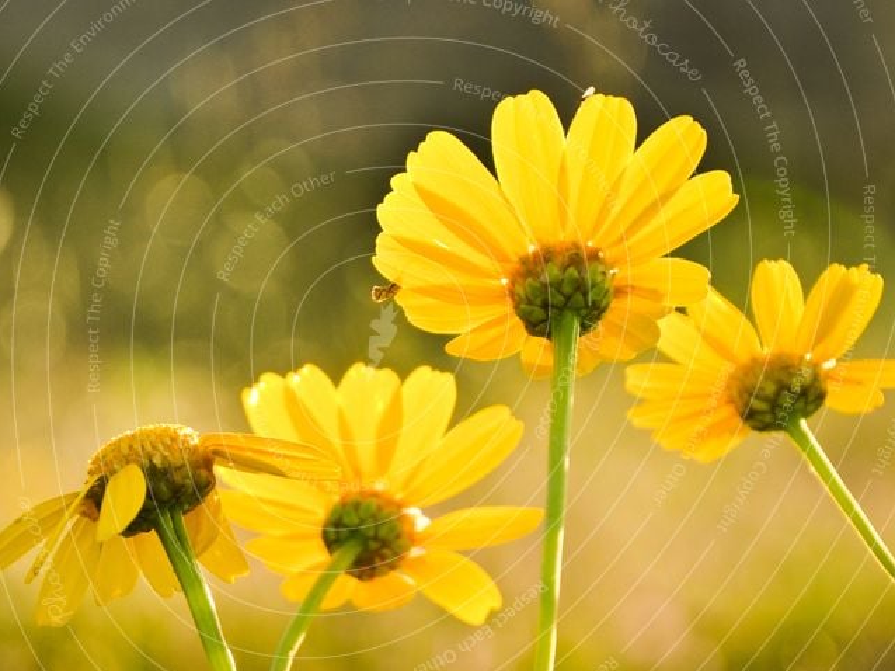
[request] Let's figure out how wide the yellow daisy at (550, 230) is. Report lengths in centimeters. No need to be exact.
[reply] 4 centimeters
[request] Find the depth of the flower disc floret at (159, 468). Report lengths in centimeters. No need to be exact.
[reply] 21 centimeters
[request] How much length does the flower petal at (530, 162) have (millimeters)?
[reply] 17 millimeters
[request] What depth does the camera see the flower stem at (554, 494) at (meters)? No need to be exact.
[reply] 0.20 meters
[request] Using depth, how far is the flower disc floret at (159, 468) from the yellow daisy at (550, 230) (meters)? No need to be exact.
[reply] 0.05 meters
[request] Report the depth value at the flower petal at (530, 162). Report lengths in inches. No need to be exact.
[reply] 8 inches
